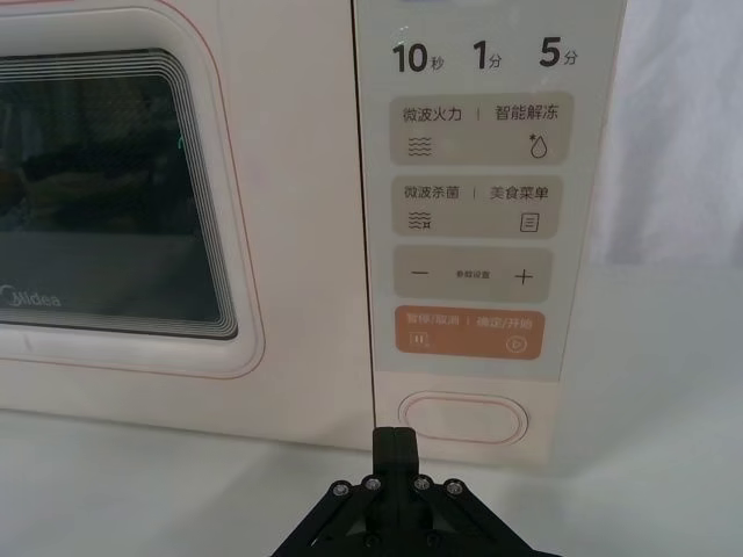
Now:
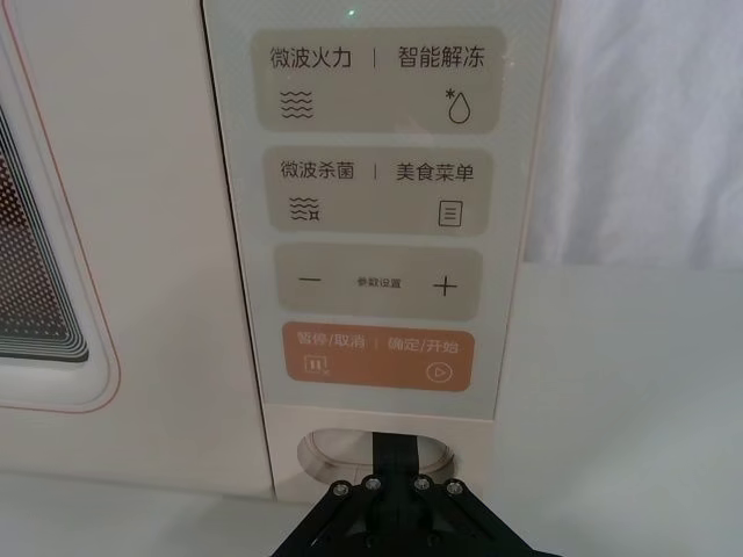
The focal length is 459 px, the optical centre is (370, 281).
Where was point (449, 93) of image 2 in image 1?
[532, 137]
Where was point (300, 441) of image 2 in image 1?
[400, 402]
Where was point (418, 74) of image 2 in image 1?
[509, 124]
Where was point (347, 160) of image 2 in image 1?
[454, 185]
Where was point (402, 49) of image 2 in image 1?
[498, 107]
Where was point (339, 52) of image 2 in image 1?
[453, 110]
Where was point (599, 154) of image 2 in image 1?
[640, 161]
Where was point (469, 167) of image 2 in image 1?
[545, 189]
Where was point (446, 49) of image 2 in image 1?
[530, 107]
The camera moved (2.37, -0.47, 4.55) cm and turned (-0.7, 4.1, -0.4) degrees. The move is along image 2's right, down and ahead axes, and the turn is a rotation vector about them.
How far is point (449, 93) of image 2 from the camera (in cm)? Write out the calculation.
Same point in image 1: (532, 137)
Lens distortion: small
Without the rotation = (532, 137) rotated by (0.7, -4.1, 0.4) degrees = (497, 135)
Shift in x = 497 - 449 = 48 px
Pixels from centre = 497 - 370 = 127 px
Depth = (focal length · move right - pixels from centre · move ahead) / shift = (459 · 2.37 - 127 · 4.55) / 48 = (1087.83 - 577.85) / 48 = 509.98 / 48 = 10.6 cm
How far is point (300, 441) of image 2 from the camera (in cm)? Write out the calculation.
Same point in image 1: (400, 402)
Lens distortion: small
Without the rotation = (400, 402) rotated by (0.7, -4.1, 0.4) degrees = (366, 396)
Shift in x = 366 - 300 = 66 px
Pixels from centre = 366 - 370 = -4 px
Depth = (focal length · move right - pixels from centre · move ahead) / shift = (459 · 2.37 - (-4) · 4.55) / 66 = (1087.83 - (-18.2)) / 66 = 1106.03 / 66 = 16.8 cm
